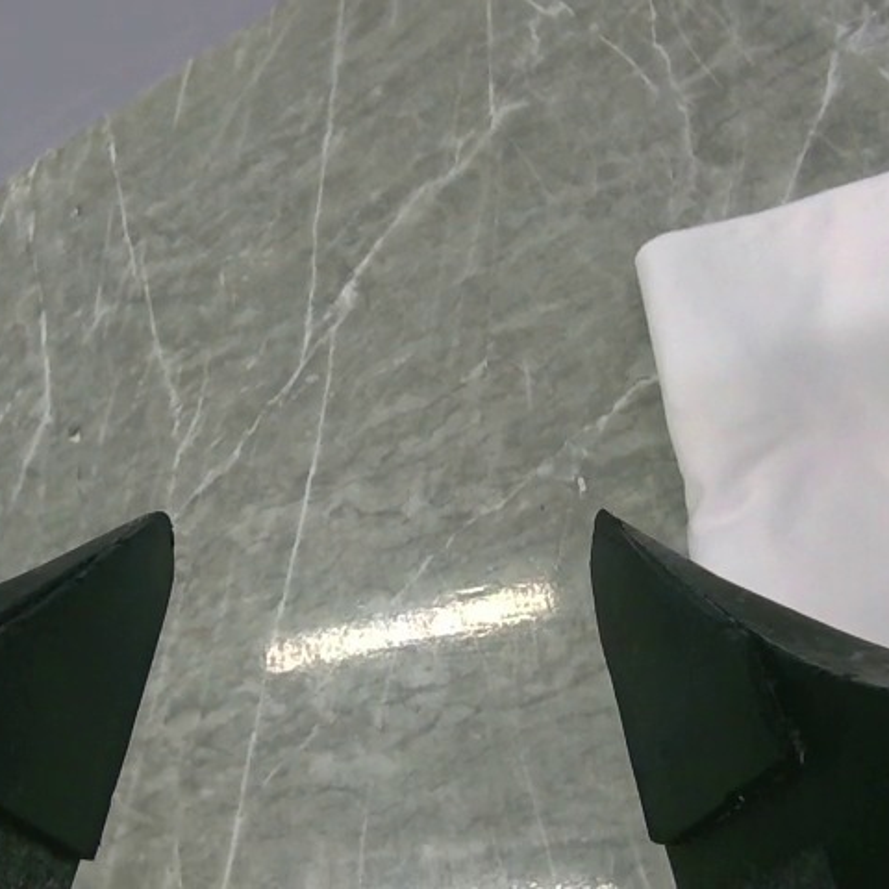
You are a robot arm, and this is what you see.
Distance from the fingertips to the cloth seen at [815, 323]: 22.7cm.
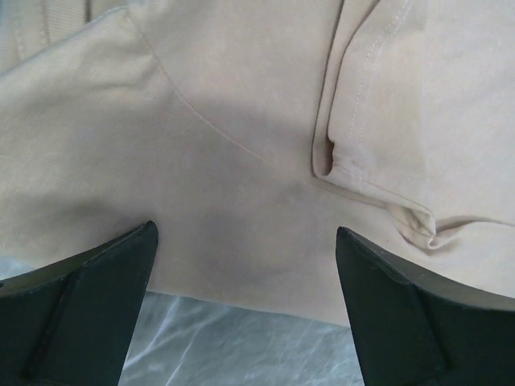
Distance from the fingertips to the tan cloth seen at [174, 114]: 6.3cm.
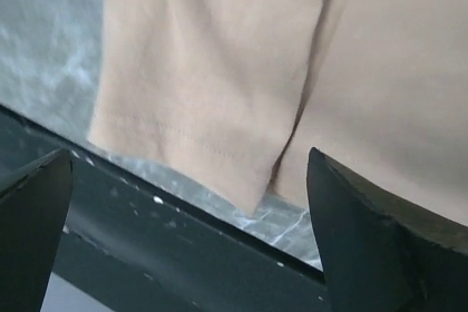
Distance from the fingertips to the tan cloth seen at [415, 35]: 10.1cm.
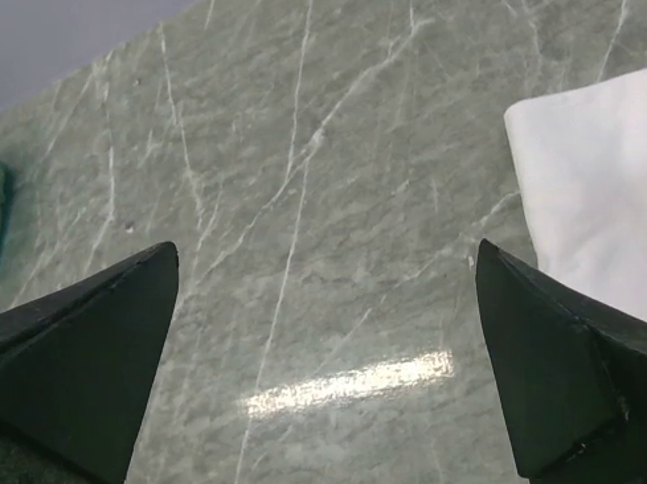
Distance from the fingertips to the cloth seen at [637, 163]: 25.4cm.
